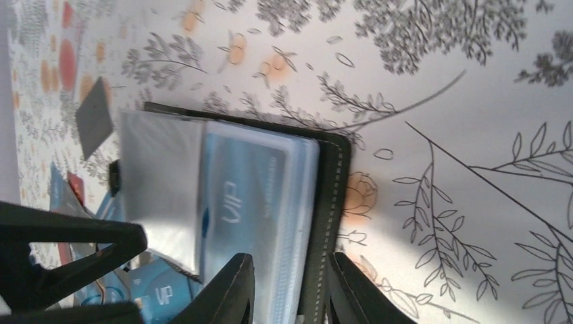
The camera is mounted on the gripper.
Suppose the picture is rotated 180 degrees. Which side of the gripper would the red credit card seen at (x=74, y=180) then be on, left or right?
right
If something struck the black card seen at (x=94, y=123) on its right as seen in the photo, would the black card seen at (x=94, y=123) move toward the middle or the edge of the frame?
the edge
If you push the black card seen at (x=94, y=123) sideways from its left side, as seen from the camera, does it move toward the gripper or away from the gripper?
toward the gripper
